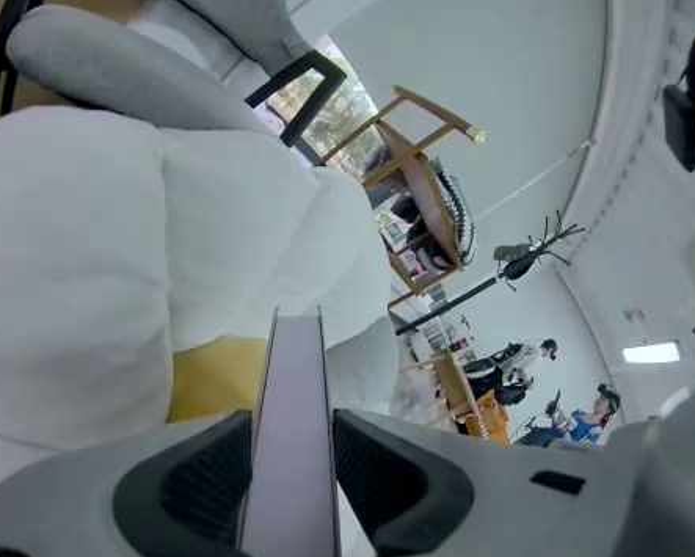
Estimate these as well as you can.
Q: Nearer to camera: the spot at pixel (312, 432), or the spot at pixel (512, 303)? Use a full sentence.
A: Of the spot at pixel (312, 432) and the spot at pixel (512, 303), the camera is closer to the spot at pixel (312, 432).
Q: Work out which of the spot at pixel (490, 313) and the book @ (295, 413) is closer to the camera. Use a full sentence.
A: Comparing the spot at pixel (490, 313) and the book @ (295, 413), the smaller distance from the camera belongs to the book @ (295, 413).
Q: Need depth of the spot at pixel (457, 407) from the camera. Give it in cm. Use a full sentence.
A: The camera is separated from the spot at pixel (457, 407) by 133.5 cm.
